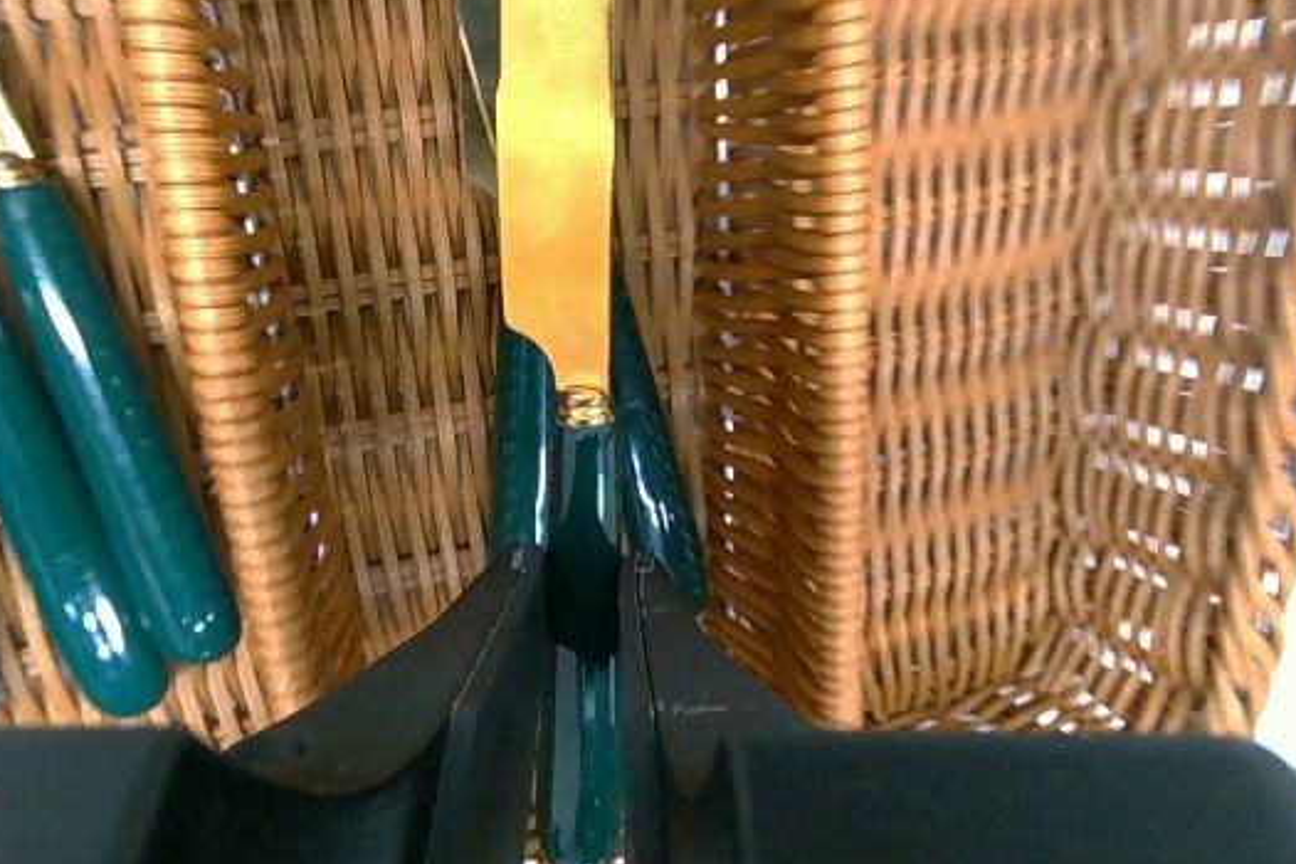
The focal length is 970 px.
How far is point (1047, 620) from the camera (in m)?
0.24
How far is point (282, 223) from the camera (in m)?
0.16
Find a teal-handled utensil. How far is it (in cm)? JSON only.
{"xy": [161, 541], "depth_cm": 16.0}
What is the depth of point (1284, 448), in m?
0.18
